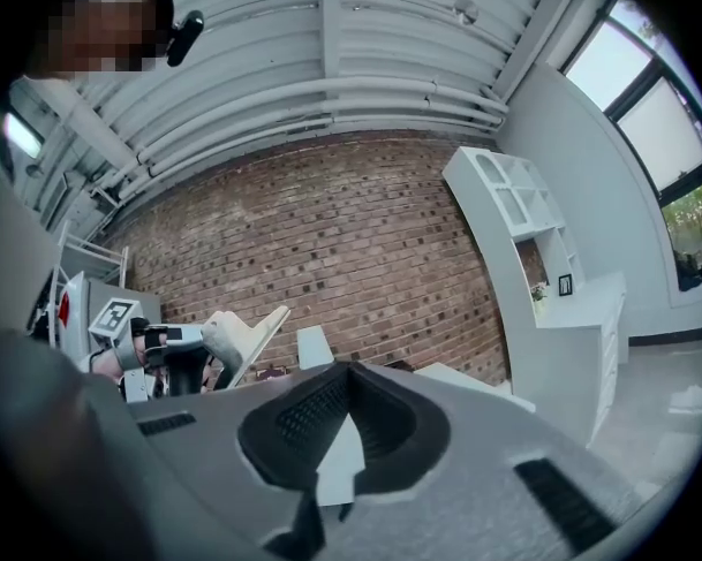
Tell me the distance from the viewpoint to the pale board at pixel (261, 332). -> 20.5 centimeters
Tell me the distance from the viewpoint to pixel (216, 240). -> 94.9 centimeters
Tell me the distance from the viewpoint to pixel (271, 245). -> 96.0 centimeters
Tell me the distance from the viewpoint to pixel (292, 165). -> 108.9 centimeters
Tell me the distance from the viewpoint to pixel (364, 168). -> 110.7 centimeters
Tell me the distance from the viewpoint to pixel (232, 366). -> 17.6 centimeters
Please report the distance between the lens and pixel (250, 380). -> 80.4 centimeters
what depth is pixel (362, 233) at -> 100.6 centimeters
